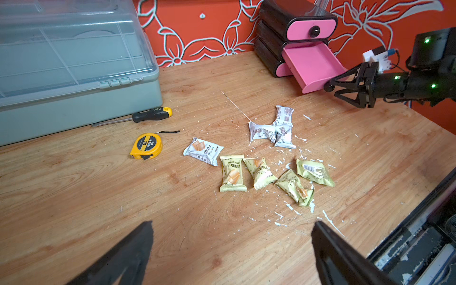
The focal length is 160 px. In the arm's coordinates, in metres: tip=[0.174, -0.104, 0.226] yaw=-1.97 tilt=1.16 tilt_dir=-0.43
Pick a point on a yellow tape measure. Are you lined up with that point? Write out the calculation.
Yellow tape measure: pixel (148, 146)
Where the gripper would land, going straight down: (220, 260)
Error right in the picture ≈ -0.169 m
Error up in the picture ≈ 0.191 m
Picture right, in the arm's axes = (cos(yaw), sin(yaw)) = (cos(-1.97), sin(-1.97)) = (-0.389, -0.921)
Picture up, in the arm's axes = (-sin(yaw), cos(yaw)) = (0.921, -0.389)
Move = error right · picture right + error up · picture up = -0.169 · (-0.389, -0.921) + 0.191 · (0.921, -0.389) = (0.242, 0.081) m
Goal = tip + move = (0.174, -0.104) + (0.242, 0.081) = (0.416, -0.023) m
Length of the move = √(0.242² + 0.081²) = 0.255 m
Lined up (within 0.02 m)? 0.255 ≥ 0.02, so no
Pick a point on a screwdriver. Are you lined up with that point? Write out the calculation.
Screwdriver: pixel (160, 113)
Where the gripper would land, going straight down: (220, 260)
Error right in the picture ≈ -0.168 m
Error up in the picture ≈ 0.292 m
Picture right, in the arm's axes = (cos(yaw), sin(yaw)) = (cos(-1.97), sin(-1.97)) = (-0.389, -0.921)
Picture up, in the arm's axes = (-sin(yaw), cos(yaw)) = (0.921, -0.389)
Move = error right · picture right + error up · picture up = -0.168 · (-0.389, -0.921) + 0.292 · (0.921, -0.389) = (0.334, 0.041) m
Goal = tip + move = (0.174, -0.104) + (0.334, 0.041) = (0.508, -0.063) m
Length of the move = √(0.334² + 0.041²) = 0.337 m
Lined up (within 0.02 m)? 0.337 ≥ 0.02, so no
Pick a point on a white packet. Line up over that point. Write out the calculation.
White packet: pixel (201, 149)
Where the gripper would land, going straight down: (220, 260)
Error right in the picture ≈ -0.050 m
Error up in the picture ≈ 0.193 m
Picture right, in the arm's axes = (cos(yaw), sin(yaw)) = (cos(-1.97), sin(-1.97)) = (-0.389, -0.921)
Picture up, in the arm's axes = (-sin(yaw), cos(yaw)) = (0.921, -0.389)
Move = error right · picture right + error up · picture up = -0.050 · (-0.389, -0.921) + 0.193 · (0.921, -0.389) = (0.197, -0.029) m
Goal = tip + move = (0.174, -0.104) + (0.197, -0.029) = (0.371, -0.133) m
Length of the move = √(0.197² + (-0.029)²) = 0.199 m
Lined up already (within 0.02 m)? 0.199 ≥ 0.02, so no
